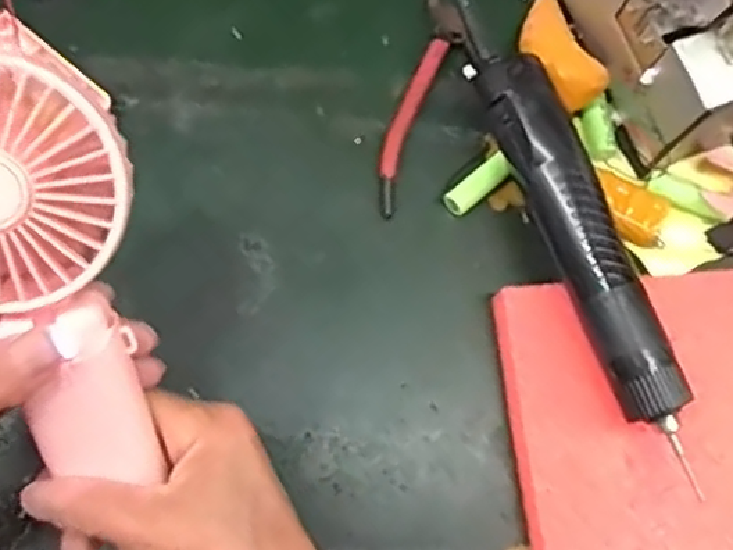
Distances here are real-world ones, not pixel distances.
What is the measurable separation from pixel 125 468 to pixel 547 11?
1.125 feet

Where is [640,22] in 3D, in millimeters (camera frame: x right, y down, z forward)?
(141, -130, 443)

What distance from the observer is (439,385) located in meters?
0.44

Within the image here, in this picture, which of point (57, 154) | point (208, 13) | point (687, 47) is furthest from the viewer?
point (208, 13)

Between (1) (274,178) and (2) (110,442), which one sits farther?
(1) (274,178)

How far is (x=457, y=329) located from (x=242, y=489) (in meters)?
0.17

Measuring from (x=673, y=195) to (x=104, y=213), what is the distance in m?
0.32

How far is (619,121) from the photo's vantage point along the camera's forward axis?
1.596 ft

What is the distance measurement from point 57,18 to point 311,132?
0.16m

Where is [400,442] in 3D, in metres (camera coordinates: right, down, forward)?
(0.017, 0.086, 0.437)

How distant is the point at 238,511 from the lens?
0.32 m

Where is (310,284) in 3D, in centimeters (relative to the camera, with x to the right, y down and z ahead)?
(-3.0, 0.5, 45.0)

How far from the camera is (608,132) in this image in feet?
1.57

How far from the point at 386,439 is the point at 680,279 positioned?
17.8 cm

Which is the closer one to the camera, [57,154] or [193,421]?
[57,154]

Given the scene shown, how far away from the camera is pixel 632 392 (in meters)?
0.41

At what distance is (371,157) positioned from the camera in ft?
1.53

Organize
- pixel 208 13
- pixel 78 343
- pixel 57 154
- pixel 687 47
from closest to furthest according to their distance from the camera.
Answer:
pixel 57 154 → pixel 78 343 → pixel 687 47 → pixel 208 13

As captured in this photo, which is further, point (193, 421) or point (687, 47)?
point (687, 47)

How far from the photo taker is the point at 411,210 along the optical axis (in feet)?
1.52

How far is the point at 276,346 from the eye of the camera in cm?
44.3

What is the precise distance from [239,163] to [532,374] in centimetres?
19.2

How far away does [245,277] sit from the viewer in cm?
44.4
